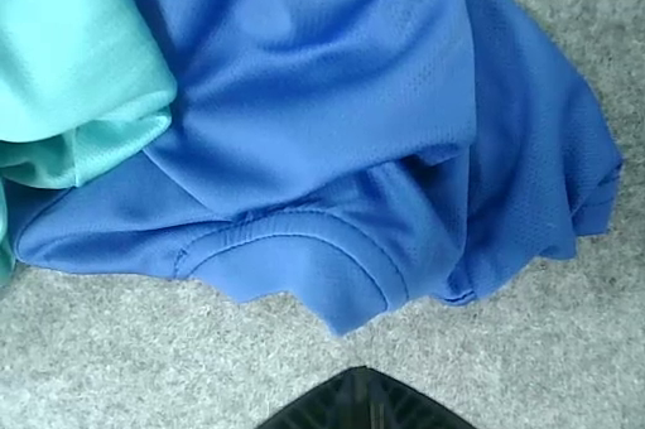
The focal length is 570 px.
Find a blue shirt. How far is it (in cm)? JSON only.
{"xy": [354, 146], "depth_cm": 14.9}
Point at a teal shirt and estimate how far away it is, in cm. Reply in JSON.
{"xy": [63, 83], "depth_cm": 14.1}
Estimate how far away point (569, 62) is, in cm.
17.0
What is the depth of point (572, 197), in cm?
16.9
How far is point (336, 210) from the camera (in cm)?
15.6
